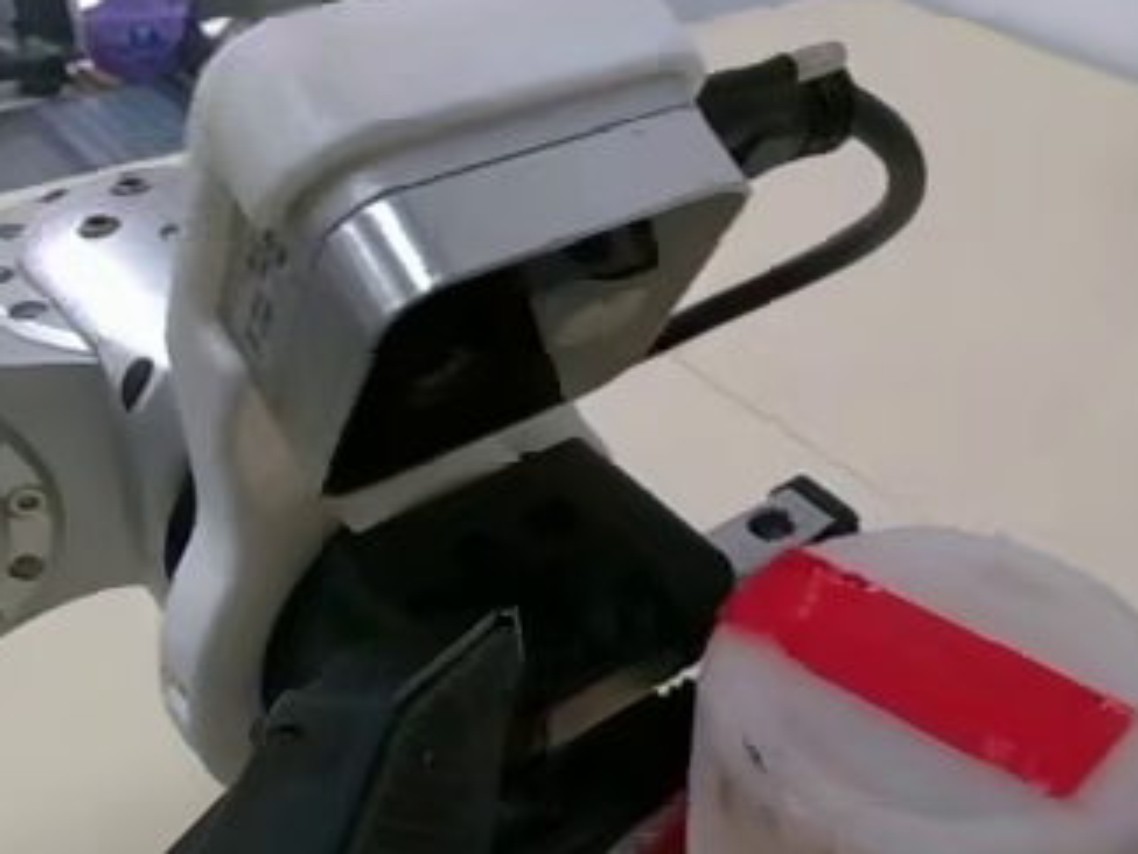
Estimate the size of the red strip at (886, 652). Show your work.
Physical size ≈ 3.1 cm
Edge pixels: (747, 585), (1104, 757)
Size in the image = √((1104 - 747)² + (757 - 585)²) = 396 px
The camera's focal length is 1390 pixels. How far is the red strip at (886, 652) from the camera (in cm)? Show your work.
Depth = focal length × physical size / size in the image = 1390 × 3.1 / 396 = 10.9 cm
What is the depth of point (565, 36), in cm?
12.0
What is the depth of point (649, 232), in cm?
12.4
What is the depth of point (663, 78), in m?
0.125
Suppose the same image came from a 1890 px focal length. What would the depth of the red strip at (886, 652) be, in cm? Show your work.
Depth = focal length × physical size / size in the image = 1890 × 3.1 / 396 = 14.8 cm
